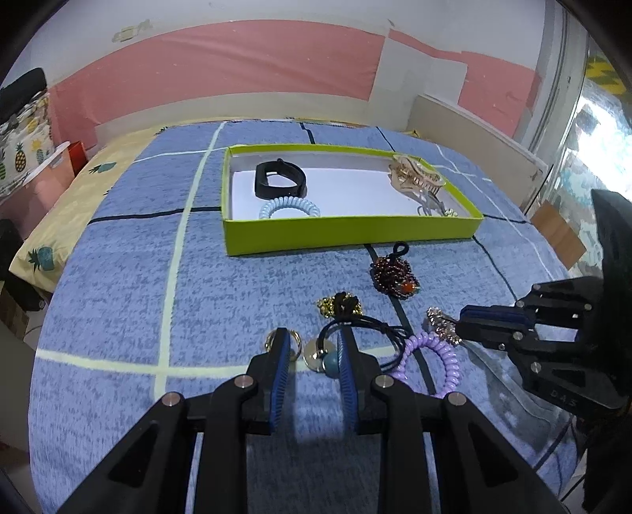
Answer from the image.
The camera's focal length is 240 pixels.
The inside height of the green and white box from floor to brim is 3.0 centimeters.
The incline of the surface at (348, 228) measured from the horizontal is 90°.
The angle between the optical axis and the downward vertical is 45°.
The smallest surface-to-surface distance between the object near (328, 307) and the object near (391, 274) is 2.7 centimeters.
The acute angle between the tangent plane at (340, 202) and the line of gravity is 89°.
